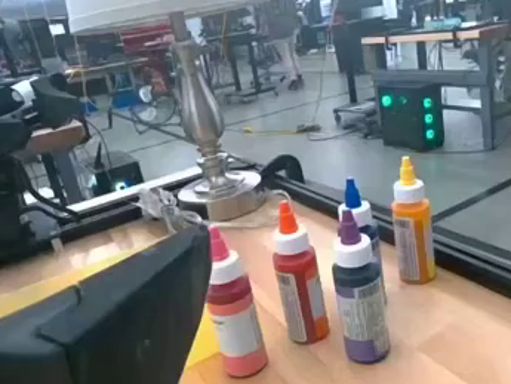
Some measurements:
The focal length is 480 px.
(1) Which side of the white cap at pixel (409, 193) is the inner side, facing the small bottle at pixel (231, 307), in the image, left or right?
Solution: left
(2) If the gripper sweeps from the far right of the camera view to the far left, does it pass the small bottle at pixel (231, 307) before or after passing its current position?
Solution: after
